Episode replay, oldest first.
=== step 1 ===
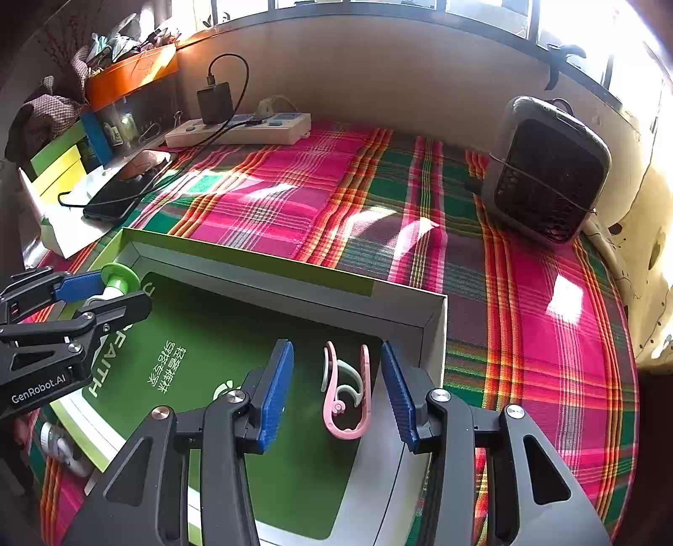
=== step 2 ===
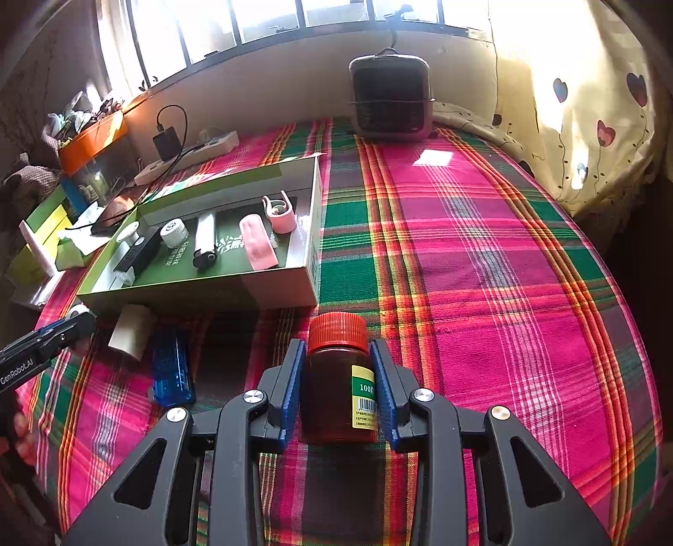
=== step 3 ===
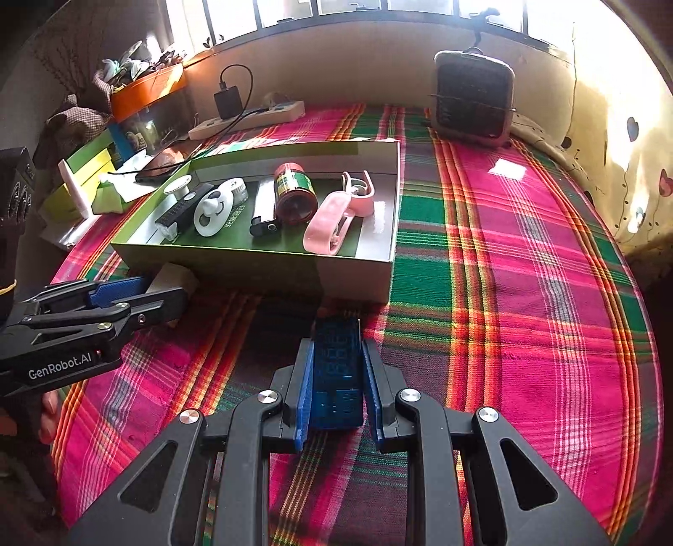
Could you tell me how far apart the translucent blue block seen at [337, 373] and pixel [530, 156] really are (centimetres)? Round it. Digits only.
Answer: 40
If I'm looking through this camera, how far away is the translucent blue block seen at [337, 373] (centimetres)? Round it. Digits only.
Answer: 11
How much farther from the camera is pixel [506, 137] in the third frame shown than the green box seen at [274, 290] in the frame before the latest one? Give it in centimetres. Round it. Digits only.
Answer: 11
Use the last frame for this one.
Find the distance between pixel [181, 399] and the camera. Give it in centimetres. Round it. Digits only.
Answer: 12
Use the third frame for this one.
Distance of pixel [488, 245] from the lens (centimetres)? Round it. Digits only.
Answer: 17
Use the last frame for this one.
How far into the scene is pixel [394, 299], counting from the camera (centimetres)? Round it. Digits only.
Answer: 15
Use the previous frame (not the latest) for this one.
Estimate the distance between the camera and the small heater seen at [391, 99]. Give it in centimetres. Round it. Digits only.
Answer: 28
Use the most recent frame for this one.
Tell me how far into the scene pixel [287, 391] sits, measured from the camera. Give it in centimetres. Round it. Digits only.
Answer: 8
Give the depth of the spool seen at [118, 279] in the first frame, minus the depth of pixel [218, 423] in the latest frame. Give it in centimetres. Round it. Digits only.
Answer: 6
